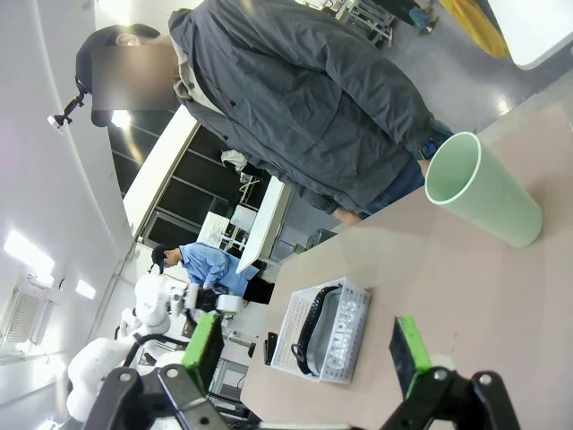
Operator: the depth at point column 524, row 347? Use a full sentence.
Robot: The depth of point column 524, row 347 is 29.1 cm.
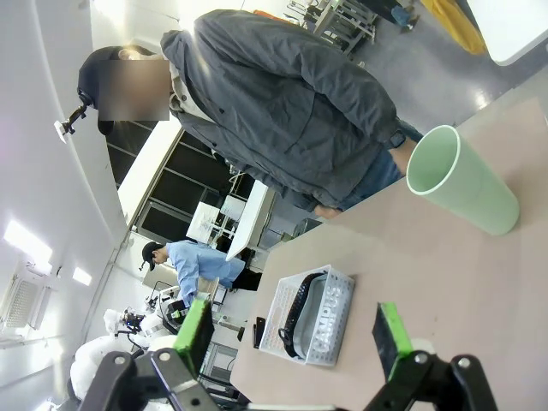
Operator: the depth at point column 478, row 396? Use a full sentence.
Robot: The depth of point column 478, row 396 is 6.7 cm.
